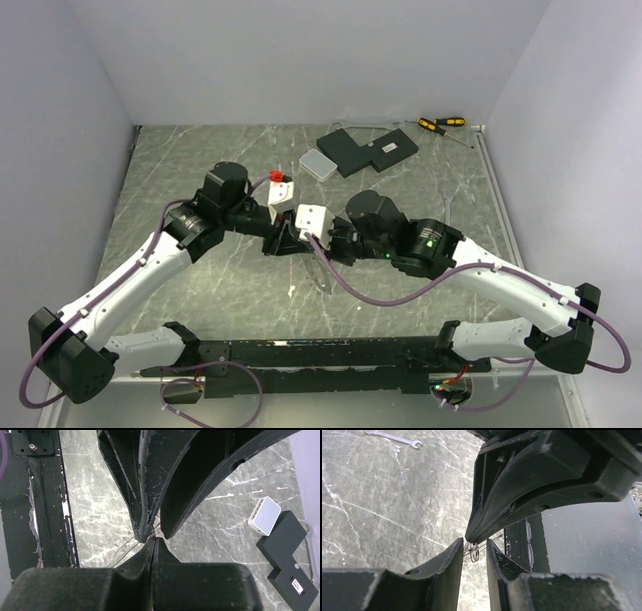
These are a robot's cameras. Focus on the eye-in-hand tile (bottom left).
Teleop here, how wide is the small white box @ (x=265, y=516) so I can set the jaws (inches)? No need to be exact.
3 inches
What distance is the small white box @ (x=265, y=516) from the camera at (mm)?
479 millimeters
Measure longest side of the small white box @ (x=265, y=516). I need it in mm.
109 millimeters
